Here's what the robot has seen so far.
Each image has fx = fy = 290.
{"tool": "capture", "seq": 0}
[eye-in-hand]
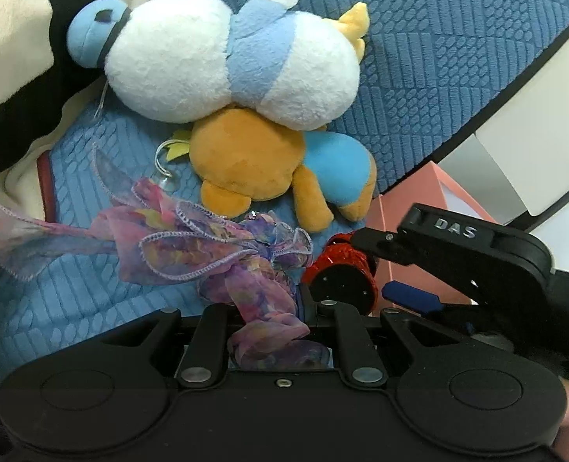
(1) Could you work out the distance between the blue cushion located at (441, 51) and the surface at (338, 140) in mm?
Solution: Just about 156mm.
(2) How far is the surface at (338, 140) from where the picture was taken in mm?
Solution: The depth is 298mm.
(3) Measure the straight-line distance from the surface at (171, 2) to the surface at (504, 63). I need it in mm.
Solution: approx 338mm
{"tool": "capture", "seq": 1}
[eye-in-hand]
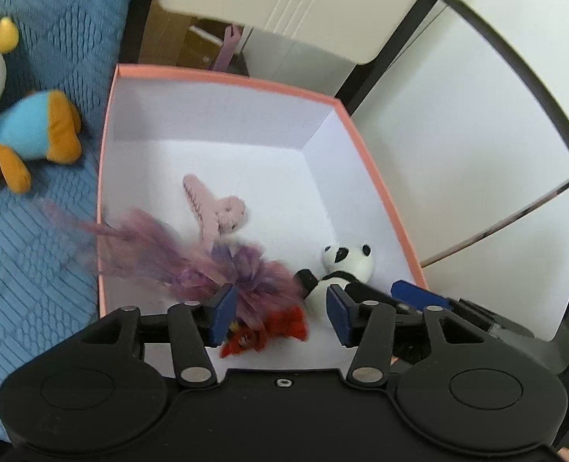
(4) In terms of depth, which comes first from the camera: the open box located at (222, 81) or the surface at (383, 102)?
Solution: The open box located at (222, 81) is closest.
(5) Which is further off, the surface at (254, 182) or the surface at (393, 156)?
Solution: The surface at (393, 156) is more distant.
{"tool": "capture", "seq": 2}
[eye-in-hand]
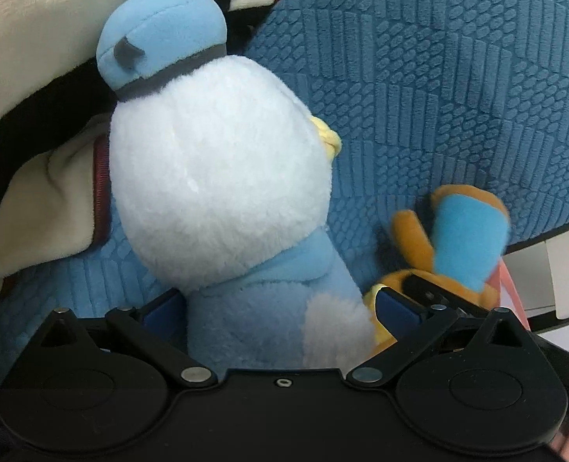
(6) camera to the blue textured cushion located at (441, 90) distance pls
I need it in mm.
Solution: Somewhere near 207mm.
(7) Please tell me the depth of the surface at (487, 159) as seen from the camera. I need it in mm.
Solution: Looks like 236mm.
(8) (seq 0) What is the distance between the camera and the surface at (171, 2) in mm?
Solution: About 168mm.
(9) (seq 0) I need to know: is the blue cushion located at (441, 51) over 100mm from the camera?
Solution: yes
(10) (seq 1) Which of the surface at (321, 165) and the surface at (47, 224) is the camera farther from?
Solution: Probably the surface at (321, 165).
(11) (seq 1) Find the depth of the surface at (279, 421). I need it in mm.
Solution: 47mm or so.
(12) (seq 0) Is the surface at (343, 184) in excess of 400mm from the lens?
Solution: no
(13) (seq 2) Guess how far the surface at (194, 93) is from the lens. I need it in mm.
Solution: Its depth is about 103mm.
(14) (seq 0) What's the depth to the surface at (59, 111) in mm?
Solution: It's about 200mm away.
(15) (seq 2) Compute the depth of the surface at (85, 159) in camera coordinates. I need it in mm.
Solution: 166mm from the camera.
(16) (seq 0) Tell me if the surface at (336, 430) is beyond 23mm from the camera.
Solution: yes
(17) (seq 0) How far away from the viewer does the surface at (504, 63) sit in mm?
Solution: Close to 210mm.
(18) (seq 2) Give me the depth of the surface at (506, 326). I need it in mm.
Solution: Its depth is about 73mm.
